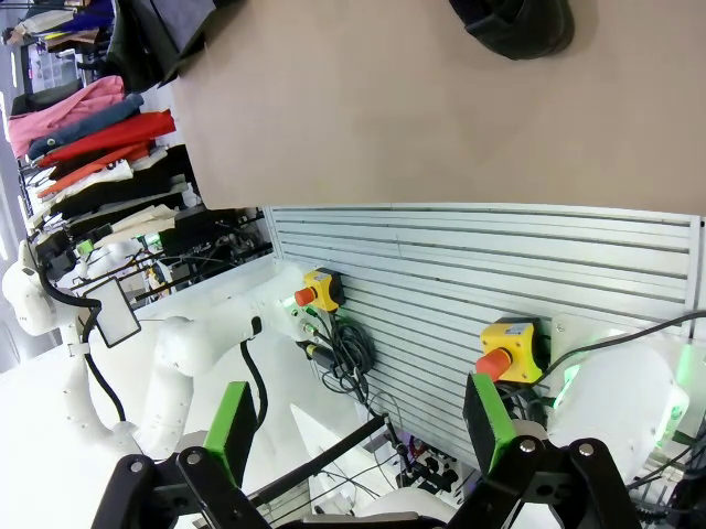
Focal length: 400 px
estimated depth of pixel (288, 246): 1.057 m
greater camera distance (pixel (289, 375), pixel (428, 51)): Pixel (289, 375)
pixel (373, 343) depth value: 0.916 m
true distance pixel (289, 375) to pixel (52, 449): 0.874 m
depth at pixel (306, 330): 1.018 m
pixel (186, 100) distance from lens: 0.883 m
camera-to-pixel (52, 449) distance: 0.935 m
